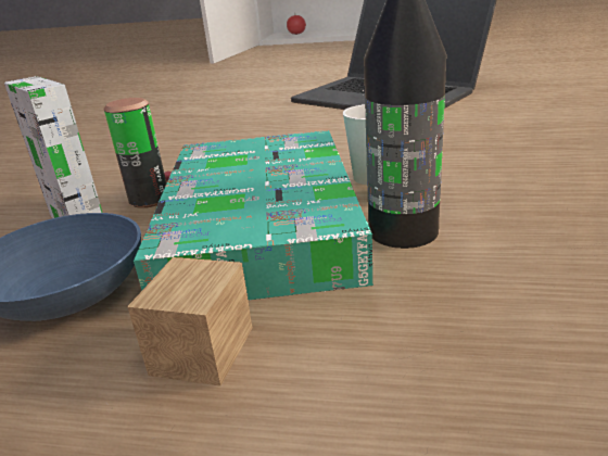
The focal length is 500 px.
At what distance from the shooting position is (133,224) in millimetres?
513

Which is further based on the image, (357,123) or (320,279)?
(357,123)

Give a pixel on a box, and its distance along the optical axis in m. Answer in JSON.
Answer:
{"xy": [53, 146], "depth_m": 0.552}

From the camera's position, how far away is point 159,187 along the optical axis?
0.656 meters

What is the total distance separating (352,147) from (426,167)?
0.186 m

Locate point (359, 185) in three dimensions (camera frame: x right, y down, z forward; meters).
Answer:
(0.075, -0.057, 0.670)

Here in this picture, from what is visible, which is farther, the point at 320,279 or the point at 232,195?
the point at 232,195

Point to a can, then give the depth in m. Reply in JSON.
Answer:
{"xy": [136, 150], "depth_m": 0.621}

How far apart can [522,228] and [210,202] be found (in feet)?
1.094

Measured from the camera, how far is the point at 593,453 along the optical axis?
0.977ft

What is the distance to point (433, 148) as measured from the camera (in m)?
0.475

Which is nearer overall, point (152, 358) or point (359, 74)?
point (152, 358)

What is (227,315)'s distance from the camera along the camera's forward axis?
0.376m

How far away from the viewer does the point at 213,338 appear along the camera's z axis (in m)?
0.355

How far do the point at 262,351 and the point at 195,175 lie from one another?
0.270 m

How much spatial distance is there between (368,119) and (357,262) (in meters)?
0.139

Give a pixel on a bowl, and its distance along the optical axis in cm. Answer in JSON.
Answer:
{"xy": [53, 266], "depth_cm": 52.9}

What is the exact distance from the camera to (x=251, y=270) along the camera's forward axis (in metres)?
0.447

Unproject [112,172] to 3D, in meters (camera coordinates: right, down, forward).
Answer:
(-0.300, -0.088, 0.793)

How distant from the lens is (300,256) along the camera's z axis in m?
0.444
